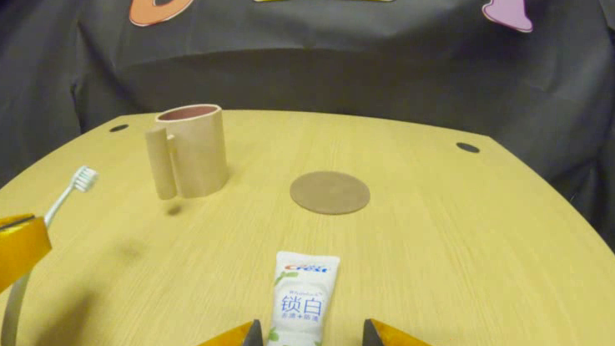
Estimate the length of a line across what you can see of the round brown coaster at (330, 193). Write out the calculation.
Physical span ≈ 9.7 cm
Opposite edges: (289, 193), (370, 193)
Apparent span = 370 − 289 = 81 px
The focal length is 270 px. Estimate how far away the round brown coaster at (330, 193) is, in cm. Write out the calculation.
Distance from the camera = focal length × physical span / apparent span = 270 × 9.7 / 81 = 32.3 cm
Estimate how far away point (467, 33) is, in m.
0.42
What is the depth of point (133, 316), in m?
0.15
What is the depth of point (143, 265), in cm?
19.8
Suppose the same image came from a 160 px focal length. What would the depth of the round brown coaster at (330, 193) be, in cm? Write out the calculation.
Distance from the camera = focal length × physical span / apparent span = 160 × 9.7 / 81 = 19.2 cm
